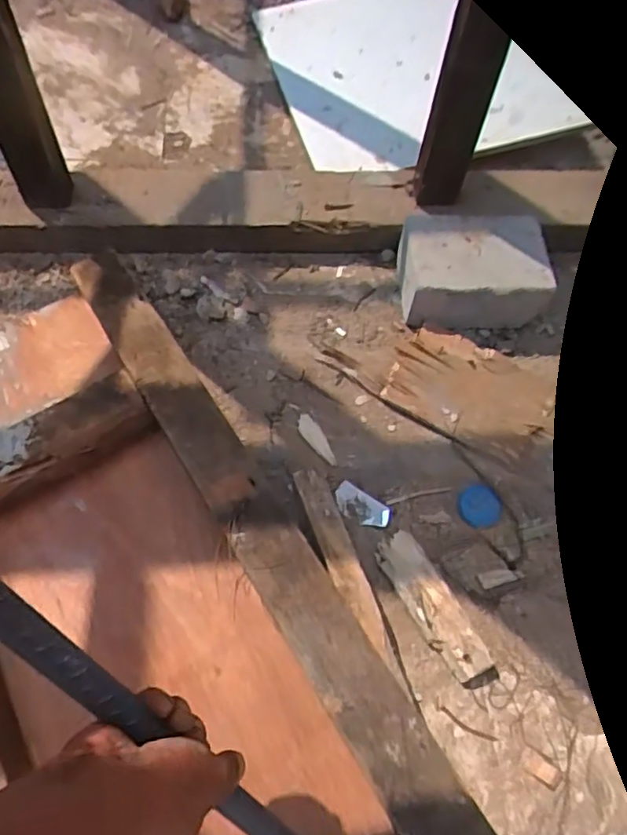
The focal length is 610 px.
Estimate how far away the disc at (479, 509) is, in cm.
78.4
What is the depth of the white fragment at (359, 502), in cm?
78.0
